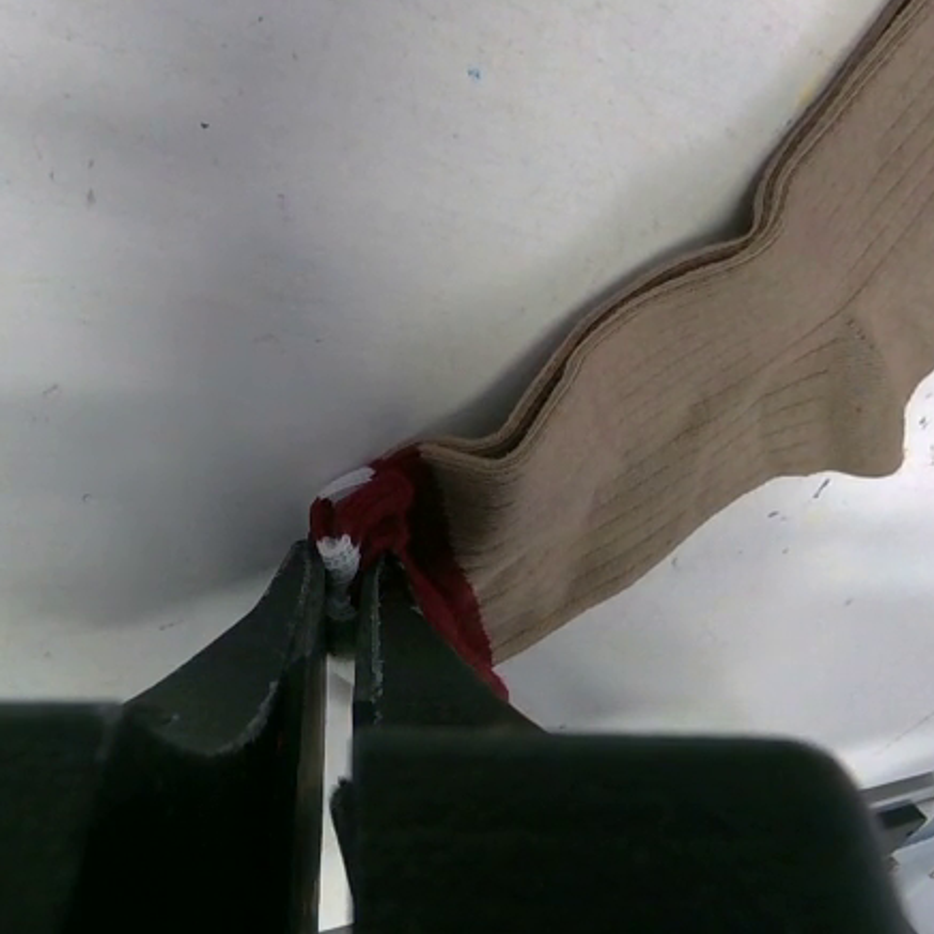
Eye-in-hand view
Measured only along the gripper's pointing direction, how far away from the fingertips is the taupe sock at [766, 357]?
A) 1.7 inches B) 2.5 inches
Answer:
A
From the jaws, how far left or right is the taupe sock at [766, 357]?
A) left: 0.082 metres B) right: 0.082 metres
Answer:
B
